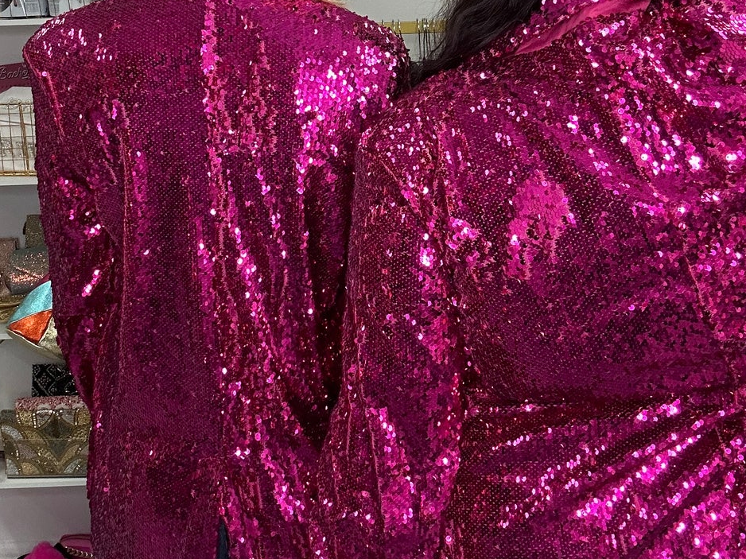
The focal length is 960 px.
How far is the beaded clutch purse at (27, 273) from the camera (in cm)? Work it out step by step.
Edges: (24, 246), (24, 295)
Real size ≈ 12.1 cm
Size in pixels = 295 - 246 = 49 px
Depth = focal length × real size / size in pixels = 960 × 12.1 / 49 = 237.1 cm
